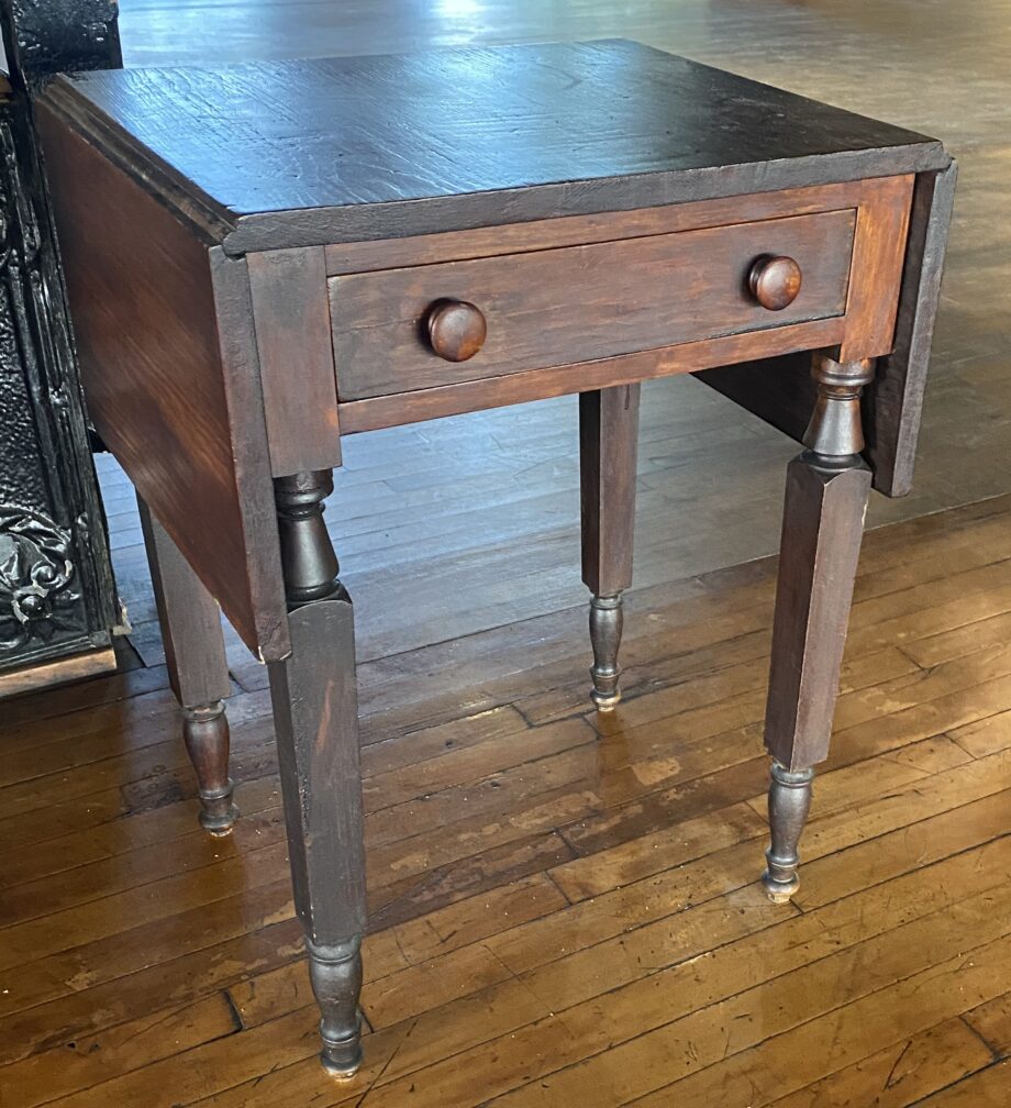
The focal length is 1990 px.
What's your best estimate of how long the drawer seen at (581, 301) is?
Around 0.38 m
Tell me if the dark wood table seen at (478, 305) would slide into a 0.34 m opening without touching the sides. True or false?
False
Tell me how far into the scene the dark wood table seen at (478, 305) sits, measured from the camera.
Around 1.41 m
